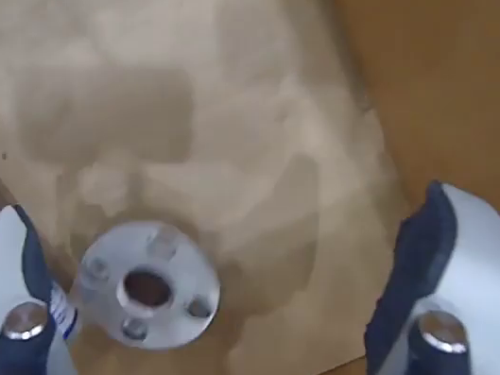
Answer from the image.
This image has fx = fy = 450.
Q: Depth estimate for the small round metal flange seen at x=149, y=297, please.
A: About 7.3 in from the camera.
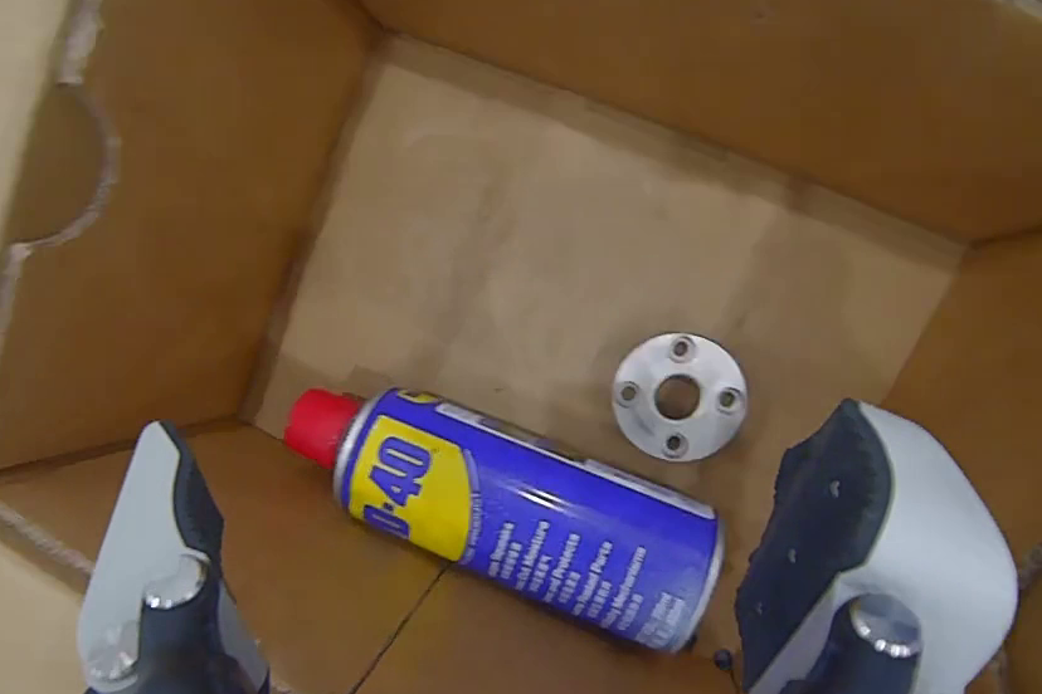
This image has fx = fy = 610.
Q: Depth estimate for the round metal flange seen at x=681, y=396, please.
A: About 10.8 in from the camera.
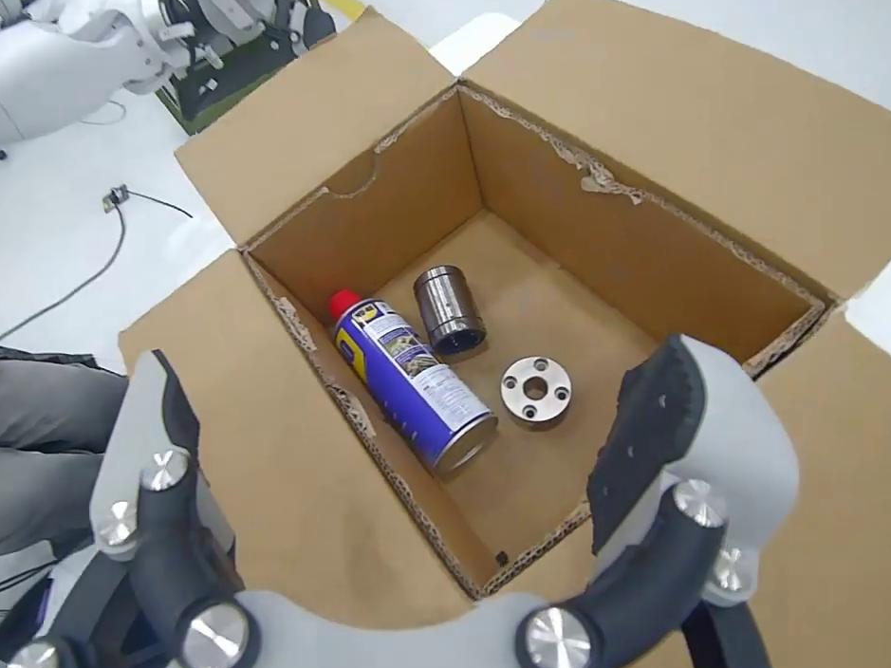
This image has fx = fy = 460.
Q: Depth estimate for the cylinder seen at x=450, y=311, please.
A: About 16.1 in from the camera.
